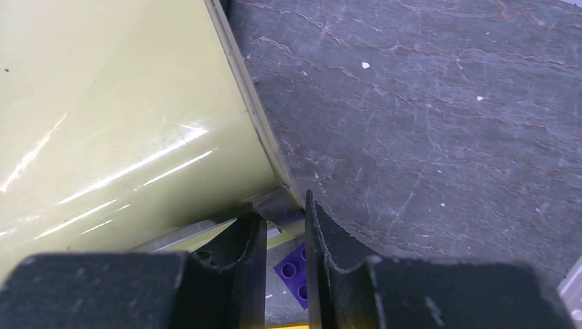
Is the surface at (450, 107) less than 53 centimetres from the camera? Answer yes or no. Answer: yes
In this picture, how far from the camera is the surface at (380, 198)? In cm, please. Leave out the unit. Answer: 22.9
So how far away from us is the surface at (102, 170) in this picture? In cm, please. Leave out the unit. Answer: 9.5
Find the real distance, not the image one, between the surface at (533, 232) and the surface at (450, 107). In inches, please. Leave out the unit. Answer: 4.3
